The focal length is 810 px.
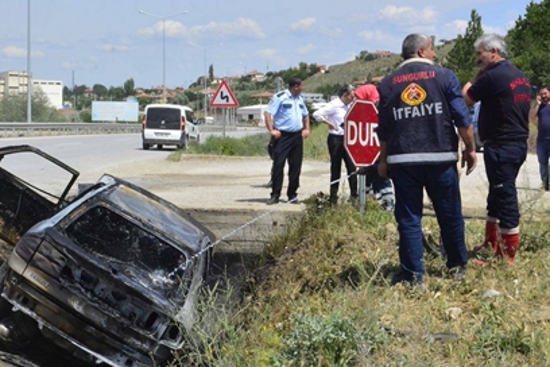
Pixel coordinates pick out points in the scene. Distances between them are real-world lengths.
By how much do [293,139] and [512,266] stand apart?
5.27 m

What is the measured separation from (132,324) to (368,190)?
528cm

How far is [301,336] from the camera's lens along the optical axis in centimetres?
472

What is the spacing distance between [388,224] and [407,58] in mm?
2315

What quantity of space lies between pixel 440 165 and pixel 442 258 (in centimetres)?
103

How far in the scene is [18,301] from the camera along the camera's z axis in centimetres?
635

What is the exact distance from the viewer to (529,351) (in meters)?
4.70

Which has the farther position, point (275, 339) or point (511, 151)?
point (511, 151)

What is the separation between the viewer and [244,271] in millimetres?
9800

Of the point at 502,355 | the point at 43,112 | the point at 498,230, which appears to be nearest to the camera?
the point at 502,355

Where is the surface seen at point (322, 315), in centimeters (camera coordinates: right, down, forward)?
(30, 83, 528)

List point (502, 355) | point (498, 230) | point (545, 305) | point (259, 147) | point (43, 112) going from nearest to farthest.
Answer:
point (502, 355) < point (545, 305) < point (498, 230) < point (259, 147) < point (43, 112)

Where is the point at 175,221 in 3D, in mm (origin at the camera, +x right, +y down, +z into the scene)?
(-936, 364, 7669)

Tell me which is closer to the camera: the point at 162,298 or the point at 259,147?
the point at 162,298

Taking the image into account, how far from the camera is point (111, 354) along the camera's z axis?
6297 millimetres

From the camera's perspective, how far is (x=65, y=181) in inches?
637

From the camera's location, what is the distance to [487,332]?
16.1 feet

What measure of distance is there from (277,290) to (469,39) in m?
54.1

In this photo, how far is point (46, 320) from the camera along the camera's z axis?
627 cm

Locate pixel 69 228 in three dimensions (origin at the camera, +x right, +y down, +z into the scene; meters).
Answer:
(-1.74, 0.38, 6.79)

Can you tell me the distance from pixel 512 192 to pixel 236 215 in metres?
5.47

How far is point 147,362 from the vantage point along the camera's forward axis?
627 centimetres

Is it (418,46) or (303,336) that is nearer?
(303,336)
